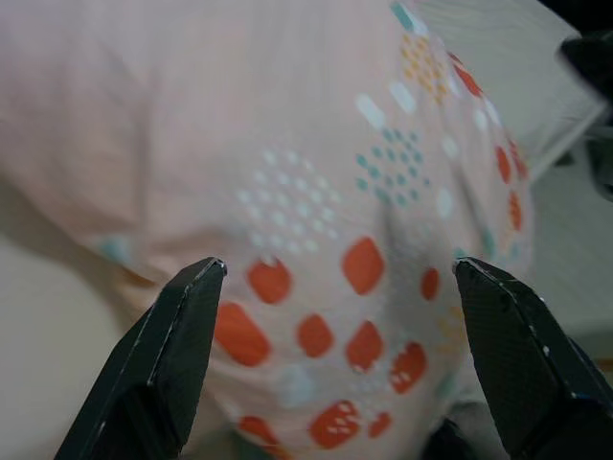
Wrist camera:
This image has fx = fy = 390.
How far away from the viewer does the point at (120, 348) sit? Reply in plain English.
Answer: The camera is 0.072 meters from the point at (120, 348).
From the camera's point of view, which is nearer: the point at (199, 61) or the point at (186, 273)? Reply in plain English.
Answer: Pretty sure it's the point at (186, 273).
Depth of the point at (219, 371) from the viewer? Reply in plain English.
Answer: Estimated at 0.203 meters.
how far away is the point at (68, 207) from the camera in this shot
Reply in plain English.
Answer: It's about 0.205 meters away.
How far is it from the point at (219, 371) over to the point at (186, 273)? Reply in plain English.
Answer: Approximately 0.125 meters.
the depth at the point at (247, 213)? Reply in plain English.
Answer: Looks like 0.201 meters.
